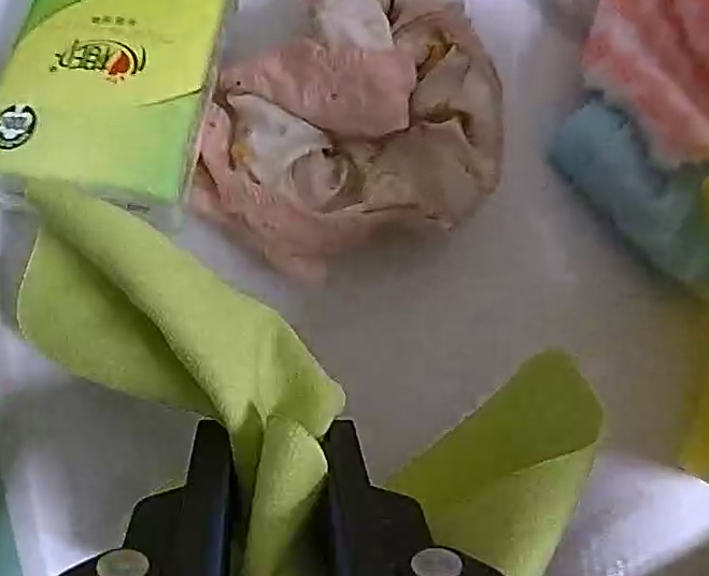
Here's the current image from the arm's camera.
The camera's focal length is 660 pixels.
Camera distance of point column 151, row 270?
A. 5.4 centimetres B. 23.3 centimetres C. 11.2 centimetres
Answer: C
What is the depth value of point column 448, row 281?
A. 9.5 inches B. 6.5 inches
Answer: B
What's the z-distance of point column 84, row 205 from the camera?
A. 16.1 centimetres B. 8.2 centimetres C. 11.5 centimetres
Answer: C
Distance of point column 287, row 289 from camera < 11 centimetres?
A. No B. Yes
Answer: A
